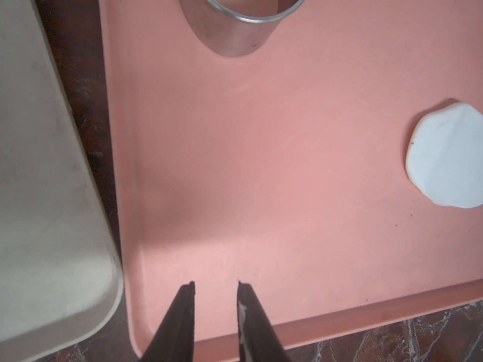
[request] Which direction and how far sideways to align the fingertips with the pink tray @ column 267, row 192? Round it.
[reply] right: 4 centimetres
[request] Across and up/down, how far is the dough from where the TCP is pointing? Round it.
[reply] right: 20 centimetres and up: 4 centimetres
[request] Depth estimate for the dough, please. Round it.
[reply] about 17 centimetres
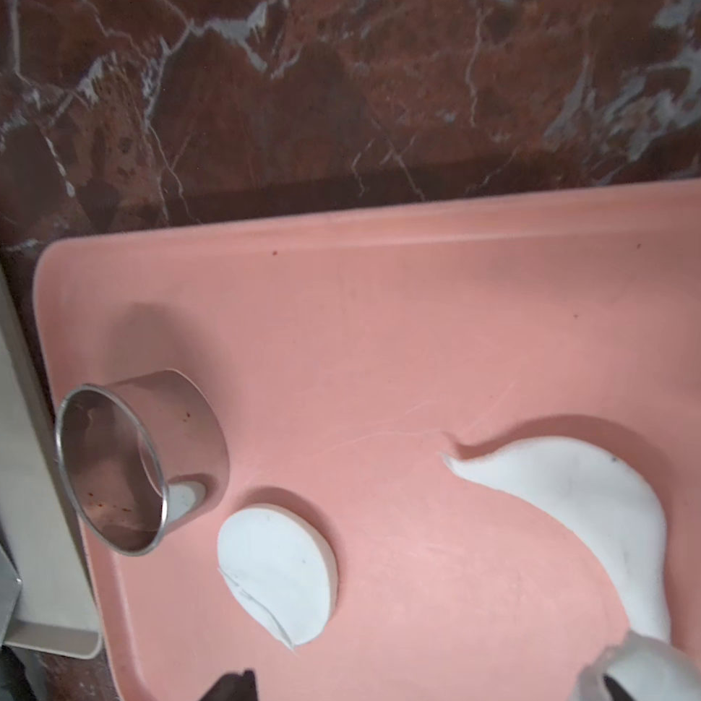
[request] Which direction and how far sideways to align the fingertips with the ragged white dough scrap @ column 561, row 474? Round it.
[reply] right: 5 centimetres
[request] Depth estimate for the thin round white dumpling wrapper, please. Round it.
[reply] about 22 centimetres
